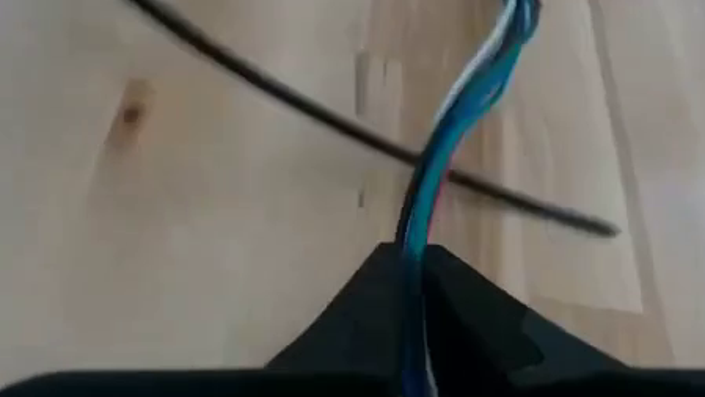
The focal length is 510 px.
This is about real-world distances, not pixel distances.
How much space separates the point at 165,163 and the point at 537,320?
11.6cm

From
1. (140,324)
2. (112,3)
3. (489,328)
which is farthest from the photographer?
(112,3)

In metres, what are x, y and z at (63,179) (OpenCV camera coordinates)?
(-0.079, -0.005, 0.140)

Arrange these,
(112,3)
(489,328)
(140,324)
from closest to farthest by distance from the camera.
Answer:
(489,328), (140,324), (112,3)

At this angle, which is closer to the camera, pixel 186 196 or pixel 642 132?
pixel 186 196

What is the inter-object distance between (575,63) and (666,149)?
5.1 centimetres

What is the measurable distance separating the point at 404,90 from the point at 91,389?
0.16 m

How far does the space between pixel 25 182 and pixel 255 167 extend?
2.39 inches

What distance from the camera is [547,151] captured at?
186 mm

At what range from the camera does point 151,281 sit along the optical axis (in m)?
0.14

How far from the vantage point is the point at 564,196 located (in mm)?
179

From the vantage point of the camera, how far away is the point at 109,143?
0.484 feet

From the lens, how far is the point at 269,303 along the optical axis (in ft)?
0.46

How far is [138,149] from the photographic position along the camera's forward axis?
14.9cm

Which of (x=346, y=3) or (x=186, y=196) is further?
(x=346, y=3)

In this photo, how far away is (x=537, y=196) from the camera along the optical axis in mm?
177

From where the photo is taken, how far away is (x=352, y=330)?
0.223ft

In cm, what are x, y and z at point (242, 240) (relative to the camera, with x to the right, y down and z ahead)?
(-3.1, 1.2, 14.5)

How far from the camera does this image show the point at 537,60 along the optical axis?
0.675 feet

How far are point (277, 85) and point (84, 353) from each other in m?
0.10

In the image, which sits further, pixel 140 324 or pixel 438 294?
pixel 140 324

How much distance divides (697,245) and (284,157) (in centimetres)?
15.5

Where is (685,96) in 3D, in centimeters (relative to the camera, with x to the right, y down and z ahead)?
(14.8, -4.6, 21.9)
